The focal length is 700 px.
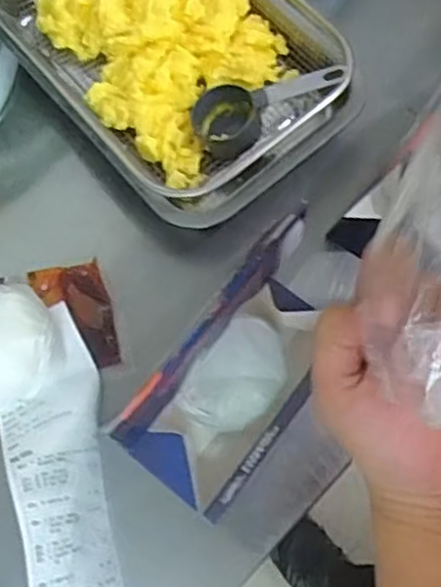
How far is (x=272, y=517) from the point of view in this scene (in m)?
0.523

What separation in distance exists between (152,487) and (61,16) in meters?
0.413

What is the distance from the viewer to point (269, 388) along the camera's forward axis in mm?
491

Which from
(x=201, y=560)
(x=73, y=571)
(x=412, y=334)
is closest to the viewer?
(x=412, y=334)

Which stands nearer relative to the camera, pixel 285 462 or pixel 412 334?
pixel 412 334

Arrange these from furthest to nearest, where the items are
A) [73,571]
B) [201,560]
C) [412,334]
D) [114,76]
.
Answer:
[114,76], [201,560], [73,571], [412,334]

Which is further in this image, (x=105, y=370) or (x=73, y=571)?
(x=105, y=370)

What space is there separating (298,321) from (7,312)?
21.3cm

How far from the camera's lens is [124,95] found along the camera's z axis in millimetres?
584

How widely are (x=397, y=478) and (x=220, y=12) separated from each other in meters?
0.438

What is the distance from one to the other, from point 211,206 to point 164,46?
0.161m

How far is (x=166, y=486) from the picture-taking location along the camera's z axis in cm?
51.8

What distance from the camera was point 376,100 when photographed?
61.4 centimetres

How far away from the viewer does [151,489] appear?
20.43 inches

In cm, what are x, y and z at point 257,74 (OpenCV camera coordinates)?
(3.2, -19.1, 59.7)

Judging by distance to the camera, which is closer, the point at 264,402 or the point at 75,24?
the point at 264,402

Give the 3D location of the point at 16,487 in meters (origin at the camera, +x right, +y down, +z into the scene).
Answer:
(-0.133, 0.126, 0.468)

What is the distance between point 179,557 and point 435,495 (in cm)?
25.0

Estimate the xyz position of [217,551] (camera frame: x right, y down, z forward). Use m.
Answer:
(-0.002, 0.185, 0.519)

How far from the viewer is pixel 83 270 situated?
558mm

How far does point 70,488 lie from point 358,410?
0.244m

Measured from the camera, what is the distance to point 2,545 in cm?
50.1

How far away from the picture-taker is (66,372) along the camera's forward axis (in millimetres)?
541
